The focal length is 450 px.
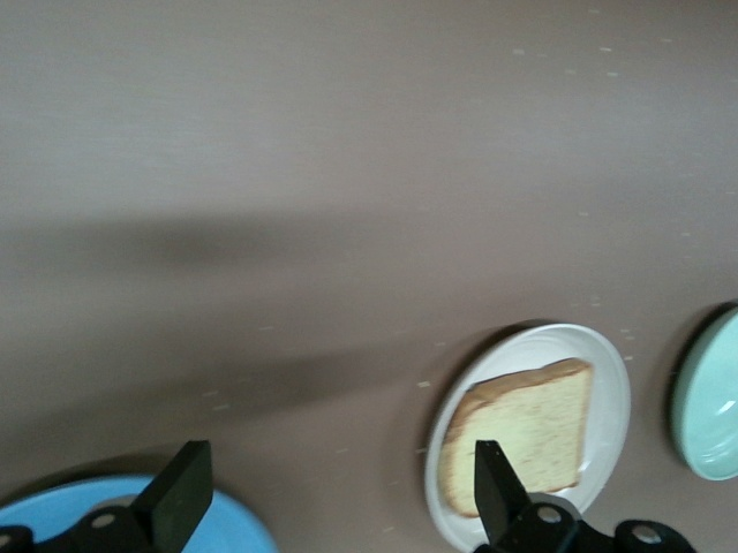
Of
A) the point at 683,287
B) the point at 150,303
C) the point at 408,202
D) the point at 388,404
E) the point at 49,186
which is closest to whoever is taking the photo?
the point at 49,186

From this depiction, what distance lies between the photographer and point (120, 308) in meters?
0.24

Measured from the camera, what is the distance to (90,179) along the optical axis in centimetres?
22.1

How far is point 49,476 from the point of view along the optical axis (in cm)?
24.0

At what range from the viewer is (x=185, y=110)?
232 millimetres

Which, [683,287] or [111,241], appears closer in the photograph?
[111,241]

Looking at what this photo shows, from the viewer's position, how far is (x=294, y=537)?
309mm

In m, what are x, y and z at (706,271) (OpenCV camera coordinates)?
(0.328, -0.010, 0.436)

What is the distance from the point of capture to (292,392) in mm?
287

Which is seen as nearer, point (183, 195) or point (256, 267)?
point (183, 195)

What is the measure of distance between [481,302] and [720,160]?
283 mm

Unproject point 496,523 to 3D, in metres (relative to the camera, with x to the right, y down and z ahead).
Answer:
(0.034, 0.067, 0.122)

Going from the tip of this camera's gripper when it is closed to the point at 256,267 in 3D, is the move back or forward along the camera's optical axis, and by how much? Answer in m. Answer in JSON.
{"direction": "forward", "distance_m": 0.099}

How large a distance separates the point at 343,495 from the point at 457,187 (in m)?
0.23

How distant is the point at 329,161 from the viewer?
267mm

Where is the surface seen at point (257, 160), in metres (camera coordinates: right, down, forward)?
(-0.065, -0.068, 0.251)

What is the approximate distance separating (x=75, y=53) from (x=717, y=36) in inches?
18.65

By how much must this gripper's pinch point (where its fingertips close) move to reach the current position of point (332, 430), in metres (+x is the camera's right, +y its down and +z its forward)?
(-0.017, 0.039, 0.140)

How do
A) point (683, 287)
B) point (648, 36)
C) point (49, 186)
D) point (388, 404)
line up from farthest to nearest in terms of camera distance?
point (683, 287) → point (648, 36) → point (388, 404) → point (49, 186)

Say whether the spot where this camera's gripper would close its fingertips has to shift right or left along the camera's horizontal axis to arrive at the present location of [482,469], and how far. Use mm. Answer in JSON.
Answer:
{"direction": "right", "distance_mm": 44}

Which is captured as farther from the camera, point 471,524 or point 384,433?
point 471,524

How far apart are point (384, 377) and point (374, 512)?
0.354ft

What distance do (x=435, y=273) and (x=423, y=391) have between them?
8.8 centimetres

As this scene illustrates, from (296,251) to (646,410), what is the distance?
0.39m

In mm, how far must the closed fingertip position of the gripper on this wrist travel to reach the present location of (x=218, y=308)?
132

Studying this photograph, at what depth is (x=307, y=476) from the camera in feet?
1.00

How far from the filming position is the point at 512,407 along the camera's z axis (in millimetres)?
336
